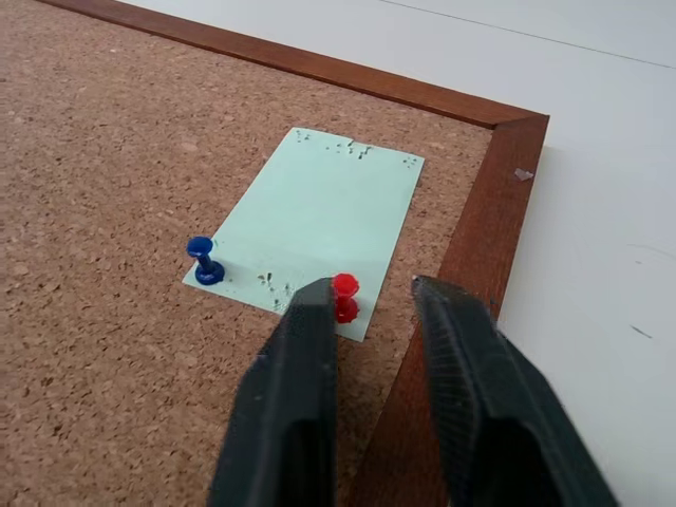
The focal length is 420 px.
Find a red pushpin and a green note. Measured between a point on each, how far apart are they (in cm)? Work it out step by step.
Red pushpin: at (345, 297), depth ~ 10.0 cm
Green note: at (322, 224), depth ~ 12.3 cm
Gap across the image ~ 2.0 cm
Depth gap = 12.3 - 10.0 = 2.3 cm
Distance = sqrt(gap across the image**2 + depth gap**2) = sqrt(2.0**2 + 2.3**2) = 3.0 cm
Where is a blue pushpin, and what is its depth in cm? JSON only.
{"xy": [203, 261], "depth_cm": 10.4}
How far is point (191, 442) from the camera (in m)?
0.08
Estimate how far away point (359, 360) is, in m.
0.10
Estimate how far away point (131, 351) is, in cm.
9.6
